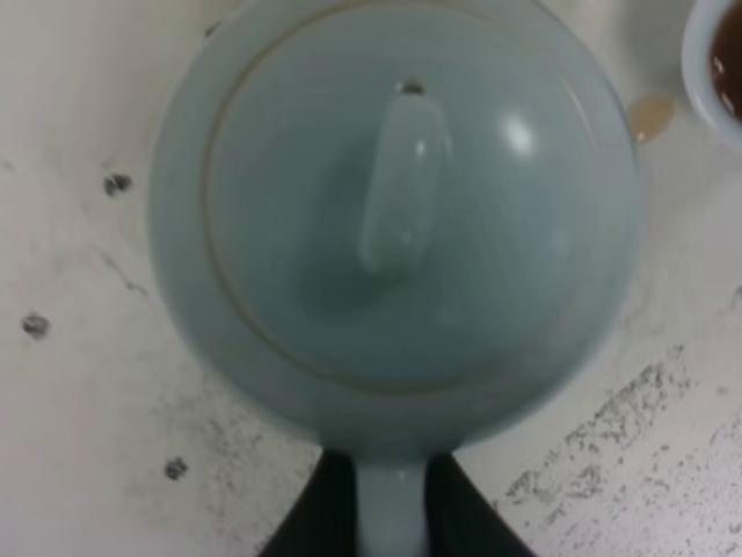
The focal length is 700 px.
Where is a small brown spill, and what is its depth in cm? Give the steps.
Pixel: (650, 114)
Edge pixels: (649, 95), (654, 136)
Size in the image = √((654 − 649)² + (136 − 95)²) = 41 px
Actual size ≈ 1.3 cm
Distance = focal length × actual size ÷ size in the image = 700 × 1.3 ÷ 41 = 22.2 cm
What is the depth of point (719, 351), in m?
0.22
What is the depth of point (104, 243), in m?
0.27
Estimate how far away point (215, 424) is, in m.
0.26
